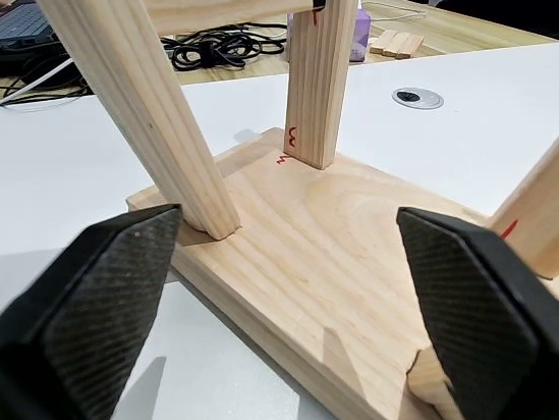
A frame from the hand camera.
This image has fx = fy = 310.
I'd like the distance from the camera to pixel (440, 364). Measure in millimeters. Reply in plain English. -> In this image, the depth of pixel (440, 364) is roughly 74 mm.
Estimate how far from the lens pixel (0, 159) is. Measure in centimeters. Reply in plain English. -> From the lens, pixel (0, 159) is about 26.8 cm away.
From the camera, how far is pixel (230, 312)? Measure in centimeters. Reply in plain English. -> Pixel (230, 312) has a depth from the camera of 15.7 cm.
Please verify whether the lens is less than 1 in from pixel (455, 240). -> no
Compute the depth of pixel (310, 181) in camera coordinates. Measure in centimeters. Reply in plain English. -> Pixel (310, 181) is at a depth of 20.4 cm.
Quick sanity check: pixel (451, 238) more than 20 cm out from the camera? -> no
